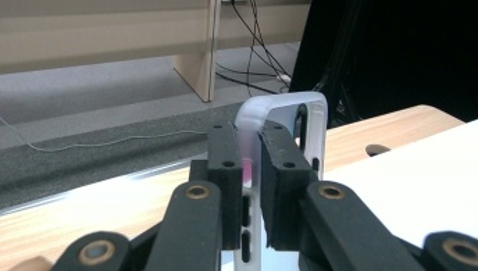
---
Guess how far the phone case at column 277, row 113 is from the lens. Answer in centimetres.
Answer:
Around 12 cm
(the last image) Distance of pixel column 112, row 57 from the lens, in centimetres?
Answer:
Around 138 cm
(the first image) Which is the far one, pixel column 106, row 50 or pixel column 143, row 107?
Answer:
Pixel column 143, row 107
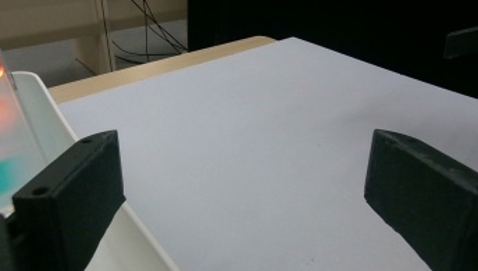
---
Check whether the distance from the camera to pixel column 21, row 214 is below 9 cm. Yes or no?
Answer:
Yes
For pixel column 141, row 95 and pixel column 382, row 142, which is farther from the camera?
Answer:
Pixel column 141, row 95
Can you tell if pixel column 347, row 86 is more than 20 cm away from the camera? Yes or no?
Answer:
Yes
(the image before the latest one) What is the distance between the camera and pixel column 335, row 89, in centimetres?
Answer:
Around 148 cm
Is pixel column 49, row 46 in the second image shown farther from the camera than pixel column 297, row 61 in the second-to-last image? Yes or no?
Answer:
Yes
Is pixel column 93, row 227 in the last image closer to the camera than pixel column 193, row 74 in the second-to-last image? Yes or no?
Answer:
Yes
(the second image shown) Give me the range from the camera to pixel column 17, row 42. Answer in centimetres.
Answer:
Around 132 cm
